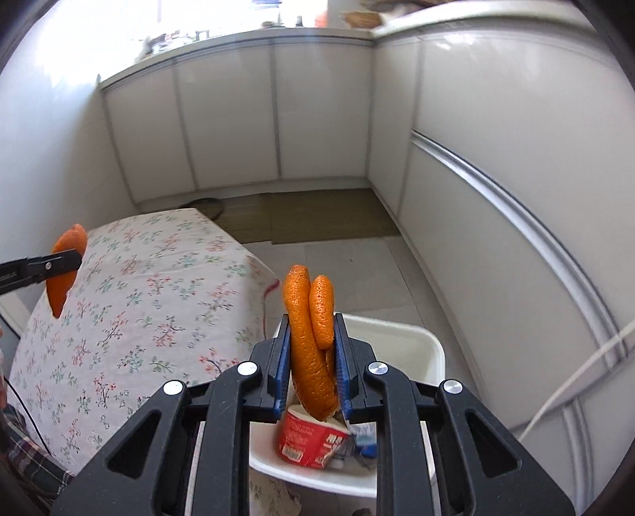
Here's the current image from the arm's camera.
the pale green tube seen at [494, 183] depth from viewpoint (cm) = No pale green tube in view.
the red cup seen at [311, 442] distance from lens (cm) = 30.4
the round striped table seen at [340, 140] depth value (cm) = Round striped table not found.
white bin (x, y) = [433, 352]
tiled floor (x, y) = [356, 278]
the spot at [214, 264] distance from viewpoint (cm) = 41.3
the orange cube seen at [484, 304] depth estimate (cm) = Can't see any orange cube.
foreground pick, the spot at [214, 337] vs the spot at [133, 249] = spot at [214, 337]
